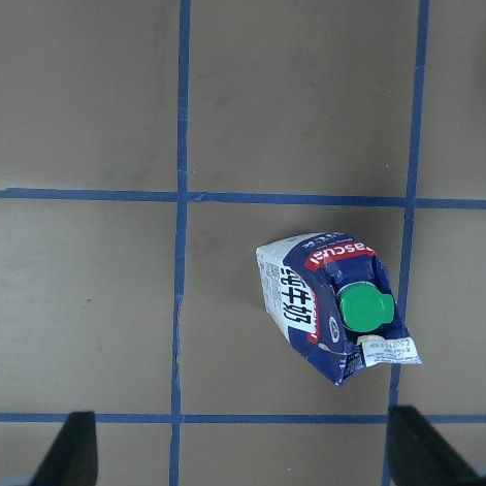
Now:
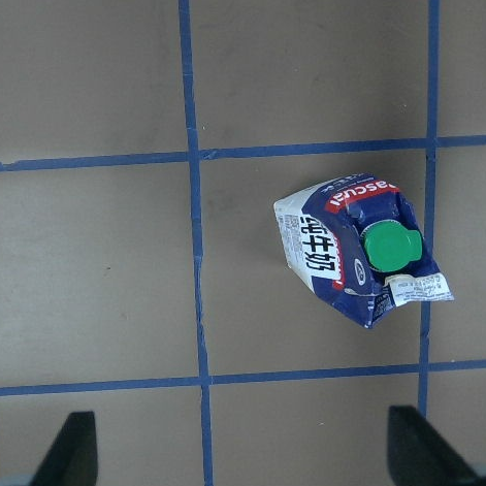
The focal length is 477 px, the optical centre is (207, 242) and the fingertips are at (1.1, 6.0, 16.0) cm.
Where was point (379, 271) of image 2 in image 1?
[352, 330]
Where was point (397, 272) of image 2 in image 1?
[370, 333]
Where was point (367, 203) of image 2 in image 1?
[345, 264]
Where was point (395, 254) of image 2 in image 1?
[368, 316]
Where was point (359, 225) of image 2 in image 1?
[336, 285]
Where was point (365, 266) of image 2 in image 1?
[339, 325]
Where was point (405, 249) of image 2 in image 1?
[377, 311]
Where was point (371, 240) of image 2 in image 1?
[347, 301]
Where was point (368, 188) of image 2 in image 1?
[347, 249]
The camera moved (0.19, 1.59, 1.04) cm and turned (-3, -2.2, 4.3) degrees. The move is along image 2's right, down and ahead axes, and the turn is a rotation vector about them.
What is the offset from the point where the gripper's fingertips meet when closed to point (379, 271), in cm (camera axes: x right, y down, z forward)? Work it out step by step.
In image 1: (352, 330)
Lens distortion: small
Corrected for the turn = (352, 330) rotated by (3, 2.2, -4.3) degrees = (376, 294)
Shift in y = 294 - 271 = 23 px
Pixels from centre = 294 - 242 = 52 px
Depth = (focal length * move down - pixels from centre * move ahead) / shift = (477 * 1.59 - 52 * 1.04) / 23 = (758.43 - 54.08) / 23 = 704.35 / 23 = 30.6 cm
Right of the camera = (x - centre x) * depth / focal length = (379 - 207) * 30.6 / 477 = 11.0 cm
Down from the camera = (y - centre y) * depth / focal length = (271 - 242) * 30.6 / 477 = 1.9 cm
Offset = (right, down, depth) - fingertips = (11.0, 1.9, 30.6) - (1.1, 6.0, 16.0) = (9.9, -4.1, 14.6) cm
Between the fingers? no
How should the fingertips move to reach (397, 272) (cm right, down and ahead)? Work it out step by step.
In image 1: (370, 333)
Lens distortion: small
Corrected for the turn = (370, 333) rotated by (3, 2.2, -4.3) degrees = (395, 295)
Shift in y = 295 - 272 = 23 px
Pixels from centre = 295 - 242 = 53 px
Depth = (focal length * move down - pixels from centre * move ahead) / shift = (477 * 1.59 - 53 * 1.04) / 23 = (758.43 - 55.12) / 23 = 703.31 / 23 = 30.6 cm
Right of the camera = (x - centre x) * depth / focal length = (397 - 207) * 30.6 / 477 = 12.2 cm
Down from the camera = (y - centre y) * depth / focal length = (272 - 242) * 30.6 / 477 = 1.9 cm
Offset = (right, down, depth) - fingertips = (12.2, 1.9, 30.6) - (1.1, 6.0, 16.0) = (11.1, -4.1, 14.6) cm
Between the fingers? no
